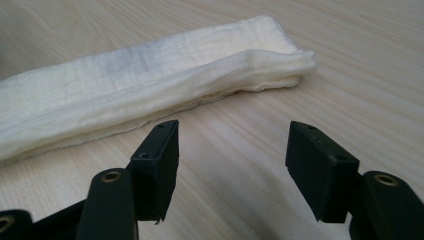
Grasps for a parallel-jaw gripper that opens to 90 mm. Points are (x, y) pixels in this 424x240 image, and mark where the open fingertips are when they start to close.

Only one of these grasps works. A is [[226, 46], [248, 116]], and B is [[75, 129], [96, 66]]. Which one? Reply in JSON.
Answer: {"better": "A", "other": "slips"}

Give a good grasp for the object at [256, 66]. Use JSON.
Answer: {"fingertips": [[201, 53], [230, 120]]}

